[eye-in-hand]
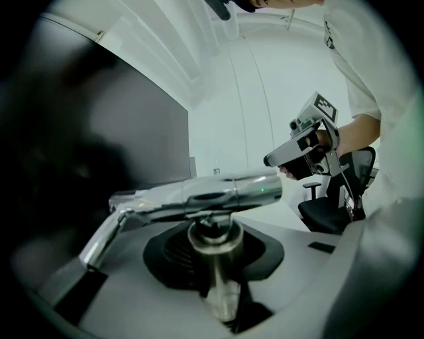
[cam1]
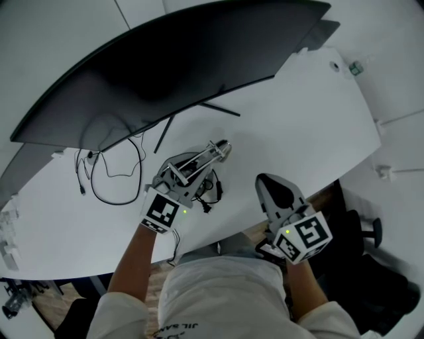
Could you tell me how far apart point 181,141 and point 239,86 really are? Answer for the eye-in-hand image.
Roughly 43.2 inches.
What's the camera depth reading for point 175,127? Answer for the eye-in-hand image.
Roughly 11.8 inches.
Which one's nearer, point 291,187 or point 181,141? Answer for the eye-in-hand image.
Point 181,141.
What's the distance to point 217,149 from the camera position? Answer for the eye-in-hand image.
Roughly 42.2 inches.
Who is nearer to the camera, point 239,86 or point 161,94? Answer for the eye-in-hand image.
Point 161,94.
